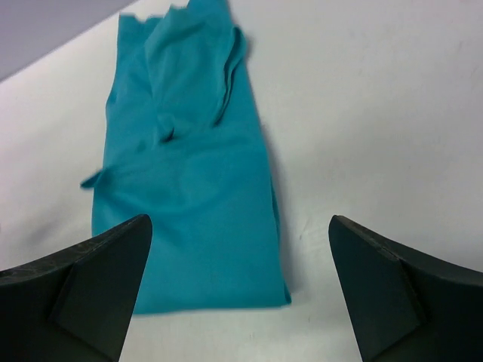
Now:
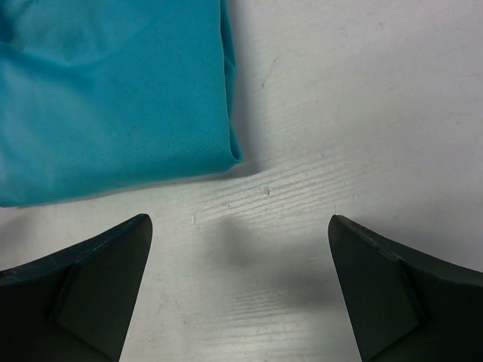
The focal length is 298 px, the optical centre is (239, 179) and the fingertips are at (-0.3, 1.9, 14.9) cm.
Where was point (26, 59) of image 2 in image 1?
[121, 203]
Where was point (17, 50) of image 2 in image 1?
[110, 192]
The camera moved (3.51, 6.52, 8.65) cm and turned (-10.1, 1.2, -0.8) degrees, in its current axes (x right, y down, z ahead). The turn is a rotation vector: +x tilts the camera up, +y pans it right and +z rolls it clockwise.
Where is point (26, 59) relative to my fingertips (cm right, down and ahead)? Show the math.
Match in image 1: (121, 203)
Lens distortion: small
Without the rotation = (121, 203) rotated by (10.1, -1.2, 0.8) degrees = (114, 149)
Disparity in y = 149 - 59 = 90 px
Pixels from centre = 149 - 179 = -30 px
Depth = (focal length * move down - pixels from centre * move ahead) / disparity = (298 * 6.52 - (-30) * 8.65) / 90 = (1942.96 - (-259.5)) / 90 = 2202.46 / 90 = 24.5 cm
Right of the camera ~ -17.8 cm
Down from the camera ~ -10.0 cm
Offset = (right, down, depth) - fingertips = (-17.8, -10.0, 24.5) - (-0.3, 1.9, 14.9) = (-17.5, -11.9, 9.6) cm
Between the fingers? no
